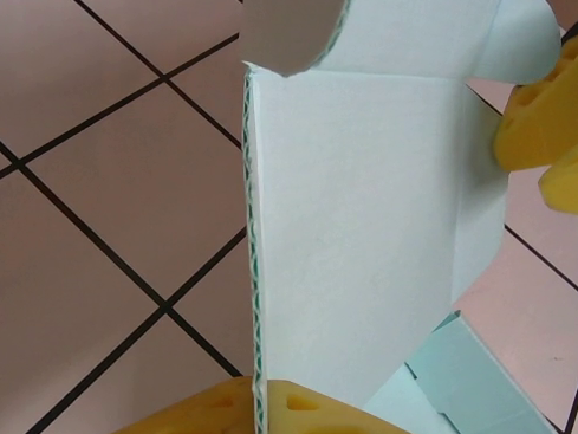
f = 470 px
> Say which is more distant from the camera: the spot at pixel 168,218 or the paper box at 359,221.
spot at pixel 168,218
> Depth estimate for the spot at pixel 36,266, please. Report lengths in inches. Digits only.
7.7
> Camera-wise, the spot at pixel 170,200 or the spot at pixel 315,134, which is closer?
spot at pixel 315,134
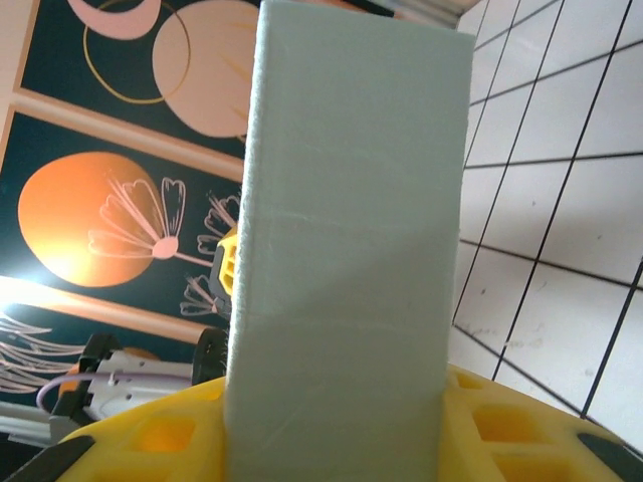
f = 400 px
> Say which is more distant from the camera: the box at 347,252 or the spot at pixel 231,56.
spot at pixel 231,56
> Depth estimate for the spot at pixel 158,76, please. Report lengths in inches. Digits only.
29.1
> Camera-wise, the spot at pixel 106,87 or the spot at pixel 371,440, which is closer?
spot at pixel 371,440
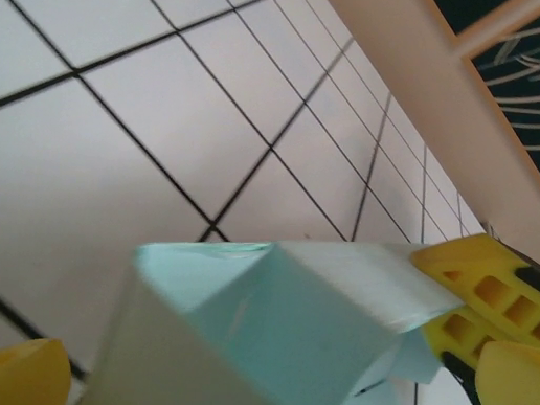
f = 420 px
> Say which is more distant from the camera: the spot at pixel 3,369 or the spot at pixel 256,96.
spot at pixel 256,96
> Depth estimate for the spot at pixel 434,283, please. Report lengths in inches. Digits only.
6.2
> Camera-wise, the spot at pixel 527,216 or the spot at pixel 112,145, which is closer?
spot at pixel 112,145
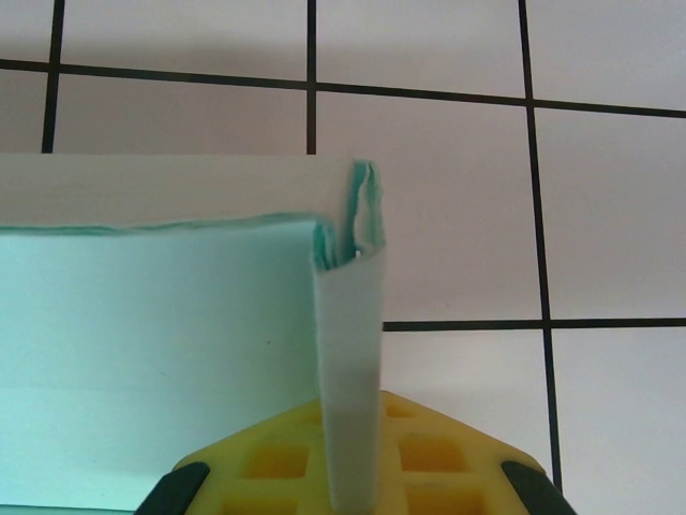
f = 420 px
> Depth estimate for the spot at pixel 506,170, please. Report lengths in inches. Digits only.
7.3
